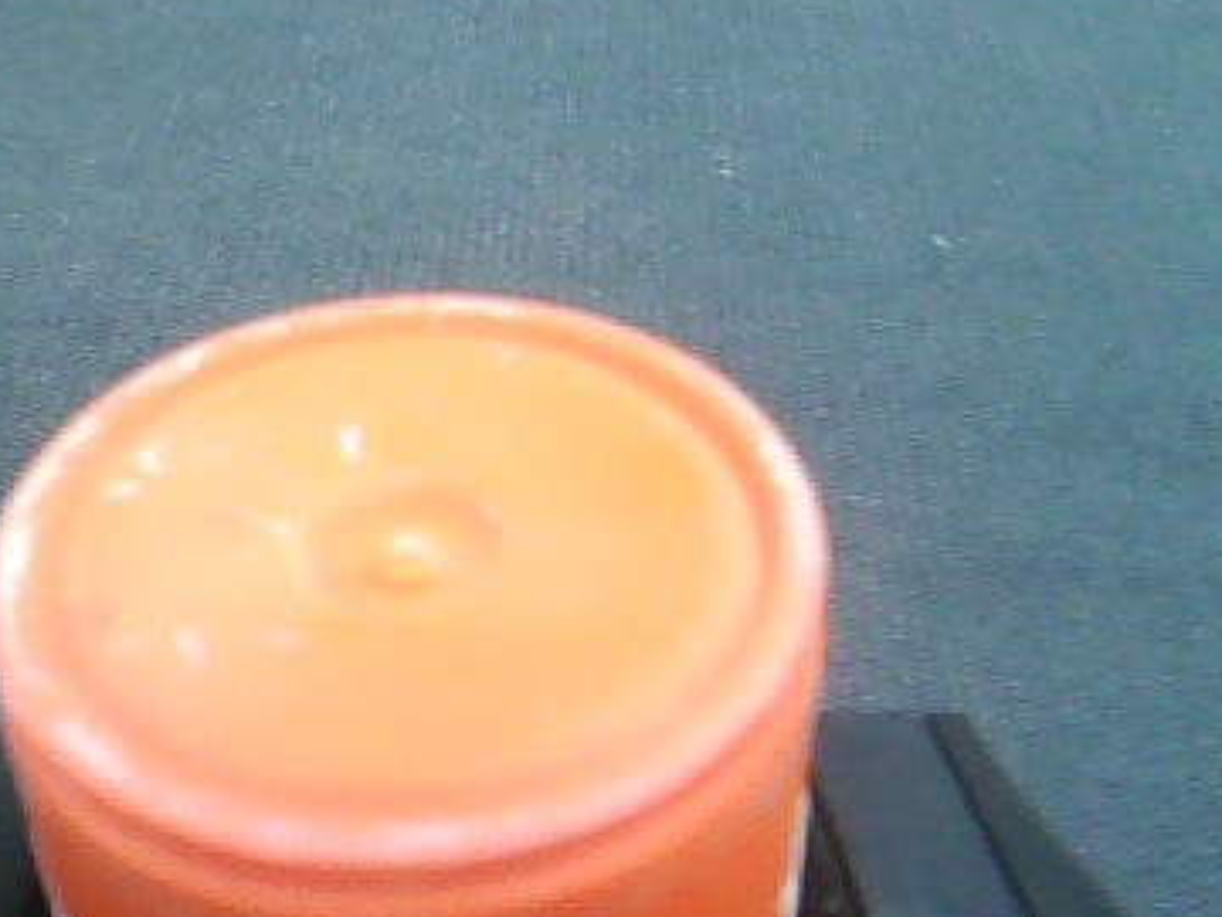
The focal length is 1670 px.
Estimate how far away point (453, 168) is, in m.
0.27
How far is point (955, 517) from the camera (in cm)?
21.3
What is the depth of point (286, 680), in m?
0.08
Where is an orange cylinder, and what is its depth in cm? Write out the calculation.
Pixel: (405, 613)
Edges: (15, 767), (806, 767)
Apparent size = 806 - 15 = 791 px
Real size ~ 3.7 cm
Depth = focal length * real size / apparent size = 1670 * 3.7 / 791 = 7.8 cm
